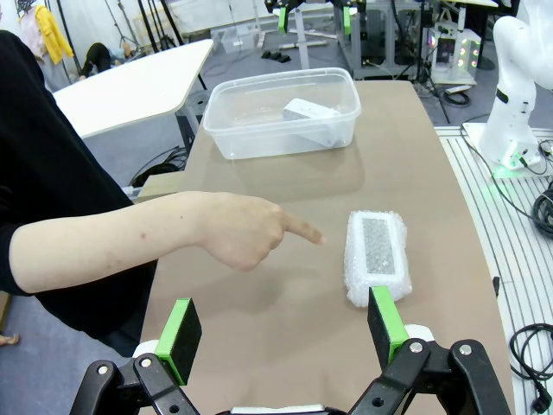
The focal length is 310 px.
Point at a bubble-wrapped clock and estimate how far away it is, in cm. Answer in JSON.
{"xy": [377, 257], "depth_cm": 43.4}
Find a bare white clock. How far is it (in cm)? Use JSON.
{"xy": [309, 112], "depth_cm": 65.3}
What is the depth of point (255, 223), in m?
0.33
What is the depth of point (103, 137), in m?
2.59
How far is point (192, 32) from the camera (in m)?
3.47
